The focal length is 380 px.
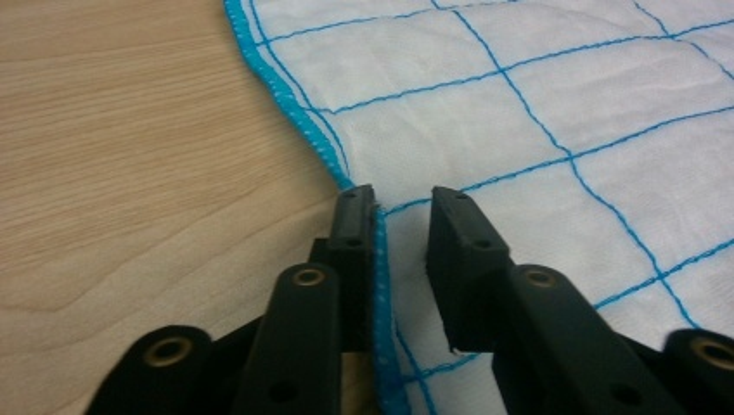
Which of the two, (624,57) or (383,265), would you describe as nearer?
(383,265)

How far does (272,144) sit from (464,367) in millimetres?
90

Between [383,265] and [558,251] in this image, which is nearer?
[383,265]

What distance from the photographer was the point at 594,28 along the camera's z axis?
175mm

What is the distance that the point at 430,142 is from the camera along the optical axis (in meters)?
0.13

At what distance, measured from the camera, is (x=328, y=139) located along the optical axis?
129 mm

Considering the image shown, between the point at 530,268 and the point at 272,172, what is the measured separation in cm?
8.3

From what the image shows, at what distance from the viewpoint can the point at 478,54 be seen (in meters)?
0.16

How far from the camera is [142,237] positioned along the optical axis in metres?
0.11

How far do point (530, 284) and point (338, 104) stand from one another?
9.7 centimetres

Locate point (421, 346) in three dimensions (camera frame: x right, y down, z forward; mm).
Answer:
(13, 32, 87)

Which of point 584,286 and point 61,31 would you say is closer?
point 584,286

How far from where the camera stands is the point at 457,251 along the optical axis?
76 millimetres

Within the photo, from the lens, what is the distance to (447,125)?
138mm

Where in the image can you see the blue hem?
[295, 111]

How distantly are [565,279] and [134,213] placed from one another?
0.12 metres

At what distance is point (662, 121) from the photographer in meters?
0.15

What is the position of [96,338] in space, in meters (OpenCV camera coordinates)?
(-0.069, 0.033, 0.094)
